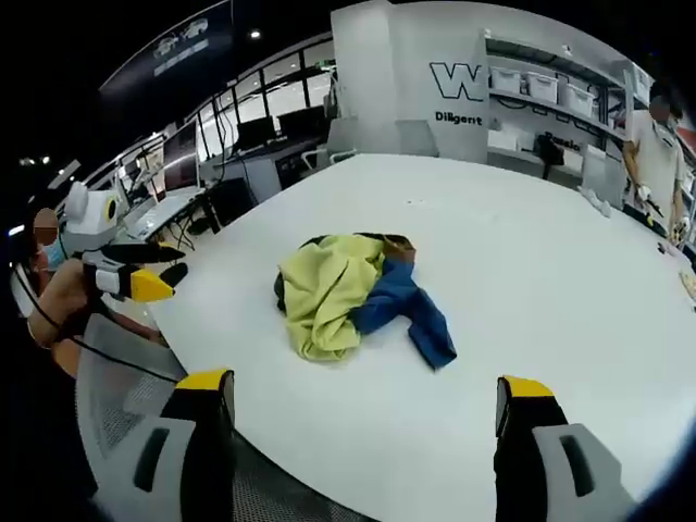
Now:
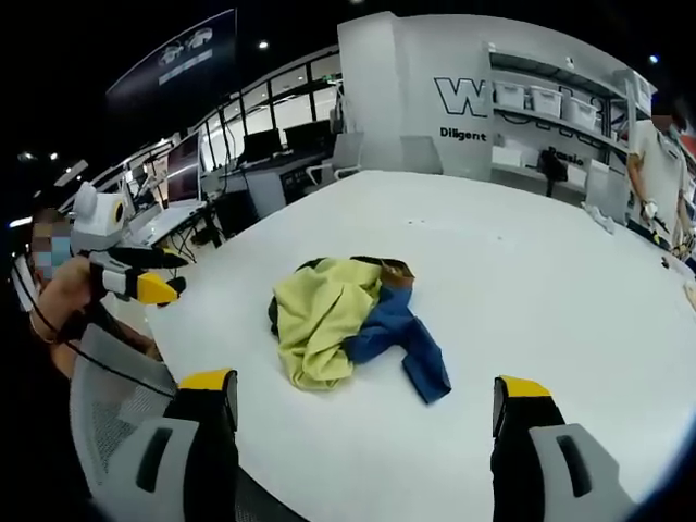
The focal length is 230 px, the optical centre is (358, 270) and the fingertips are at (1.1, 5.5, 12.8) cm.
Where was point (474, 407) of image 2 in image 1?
[479, 378]
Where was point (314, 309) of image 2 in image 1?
[321, 282]
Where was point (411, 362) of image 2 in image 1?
[417, 331]
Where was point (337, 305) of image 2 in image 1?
[343, 277]
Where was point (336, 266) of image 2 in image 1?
[340, 242]
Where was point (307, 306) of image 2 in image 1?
[313, 279]
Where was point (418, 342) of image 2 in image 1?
[422, 311]
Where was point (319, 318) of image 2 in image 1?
[325, 290]
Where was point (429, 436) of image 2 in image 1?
[437, 403]
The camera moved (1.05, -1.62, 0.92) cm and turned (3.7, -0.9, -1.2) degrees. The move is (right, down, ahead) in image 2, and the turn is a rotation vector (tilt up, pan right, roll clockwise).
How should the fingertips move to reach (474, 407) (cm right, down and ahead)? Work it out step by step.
In image 1: (479, 378)
Lens distortion: too large to triangulate
Depth ≈ 19.6 cm
Right of the camera ≈ 12.8 cm
Down from the camera ≈ 15.1 cm
Offset = (right, down, depth) − fingertips = (12.8, 15.1, 19.6) − (1.1, 5.5, 12.8) = (11.7, 9.6, 6.8) cm
If I closed now, would that point be between the fingertips? no
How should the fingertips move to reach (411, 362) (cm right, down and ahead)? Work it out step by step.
In image 1: (417, 331)
Lens distortion: too large to triangulate
Depth ≈ 25.0 cm
Right of the camera ≈ 6.3 cm
Down from the camera ≈ 10.9 cm
Offset = (right, down, depth) − fingertips = (6.3, 10.9, 25.0) − (1.1, 5.5, 12.8) = (5.2, 5.4, 12.2) cm
If I closed now, would that point be between the fingertips? no
